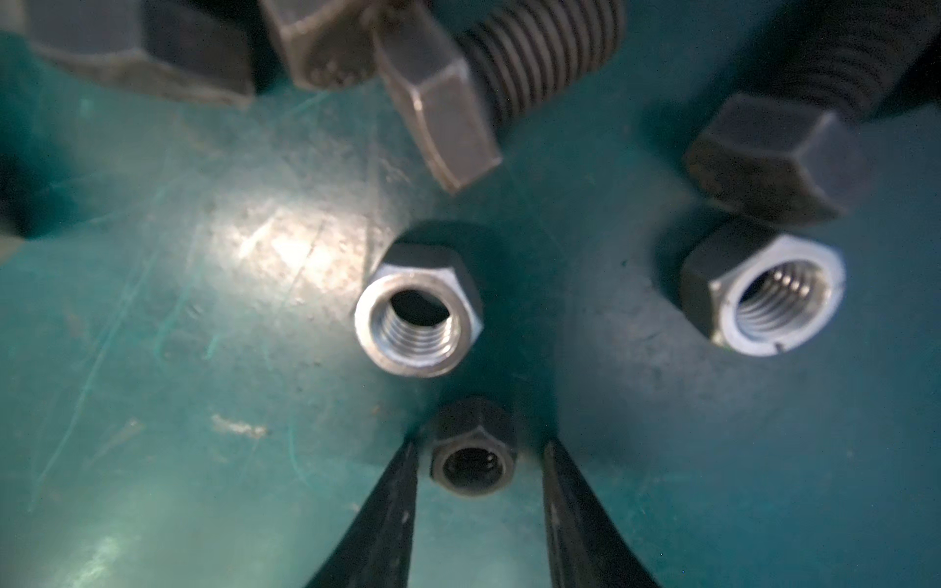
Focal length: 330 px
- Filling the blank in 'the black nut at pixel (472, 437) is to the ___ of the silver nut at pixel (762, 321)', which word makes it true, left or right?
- left
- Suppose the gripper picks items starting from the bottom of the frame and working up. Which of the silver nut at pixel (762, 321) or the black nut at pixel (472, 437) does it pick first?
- the black nut
